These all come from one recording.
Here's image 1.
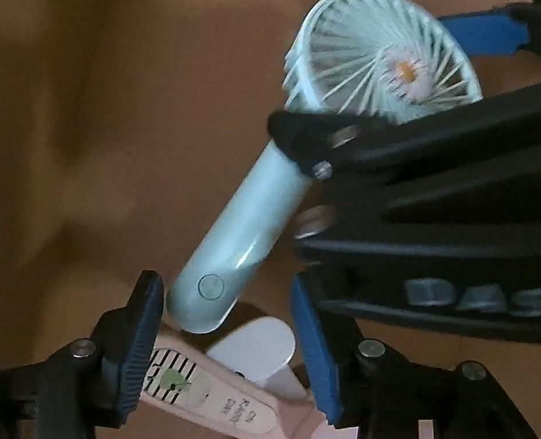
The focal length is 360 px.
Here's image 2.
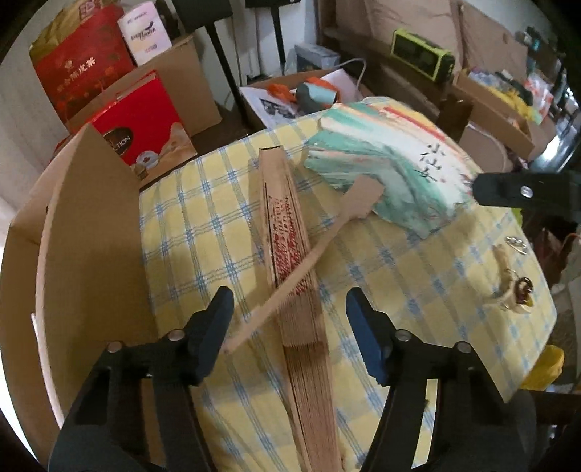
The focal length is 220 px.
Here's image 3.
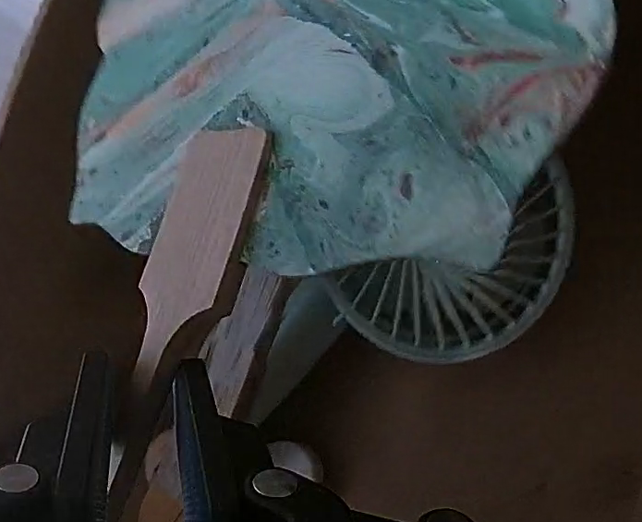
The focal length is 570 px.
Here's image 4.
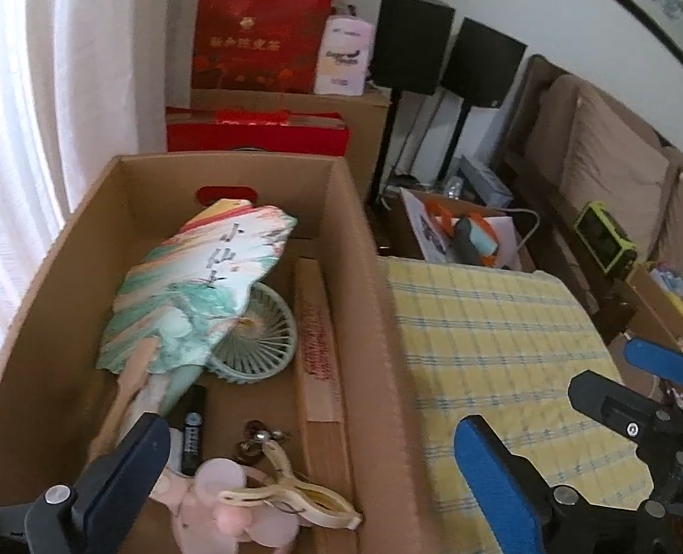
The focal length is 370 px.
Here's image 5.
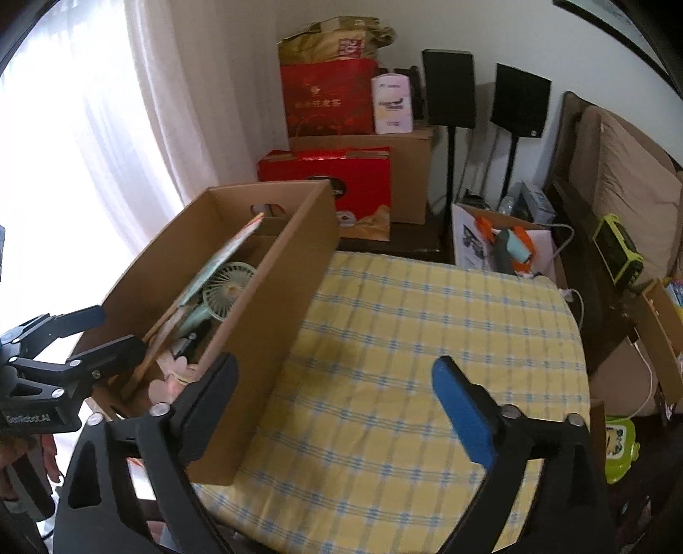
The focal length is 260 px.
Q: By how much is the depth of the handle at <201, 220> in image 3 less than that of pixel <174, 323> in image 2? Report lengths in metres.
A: 0.035 m
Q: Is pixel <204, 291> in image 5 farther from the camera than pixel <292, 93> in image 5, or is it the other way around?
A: pixel <292, 93> in image 5
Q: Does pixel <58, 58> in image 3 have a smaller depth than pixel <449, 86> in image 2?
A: yes
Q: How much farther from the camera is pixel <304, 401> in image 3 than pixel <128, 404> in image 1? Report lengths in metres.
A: 0.137 m
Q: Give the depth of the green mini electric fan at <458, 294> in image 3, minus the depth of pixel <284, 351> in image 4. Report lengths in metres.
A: -0.120 m
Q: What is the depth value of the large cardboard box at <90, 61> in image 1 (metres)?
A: about 0.160 m
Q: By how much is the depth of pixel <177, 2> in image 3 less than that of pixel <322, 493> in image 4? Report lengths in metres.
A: 0.043 m
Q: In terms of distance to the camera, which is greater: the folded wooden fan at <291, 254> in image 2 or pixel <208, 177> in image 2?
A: pixel <208, 177> in image 2
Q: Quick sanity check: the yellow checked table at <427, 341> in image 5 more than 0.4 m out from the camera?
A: no
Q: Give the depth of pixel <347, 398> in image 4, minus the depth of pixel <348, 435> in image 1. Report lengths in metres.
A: 0.135 m
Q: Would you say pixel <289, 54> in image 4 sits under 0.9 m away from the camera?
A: yes
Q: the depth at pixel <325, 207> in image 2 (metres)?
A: about 0.187 m
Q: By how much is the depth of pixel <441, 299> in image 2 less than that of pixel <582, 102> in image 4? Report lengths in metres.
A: 0.641 m
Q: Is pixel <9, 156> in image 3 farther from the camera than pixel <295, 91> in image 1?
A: yes
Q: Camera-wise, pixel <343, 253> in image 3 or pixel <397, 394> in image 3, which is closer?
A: pixel <343, 253> in image 3
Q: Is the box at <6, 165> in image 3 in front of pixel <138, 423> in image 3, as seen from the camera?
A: no
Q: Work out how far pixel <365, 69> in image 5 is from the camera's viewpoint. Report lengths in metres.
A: about 0.454 m
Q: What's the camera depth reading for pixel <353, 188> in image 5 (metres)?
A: about 0.584 m
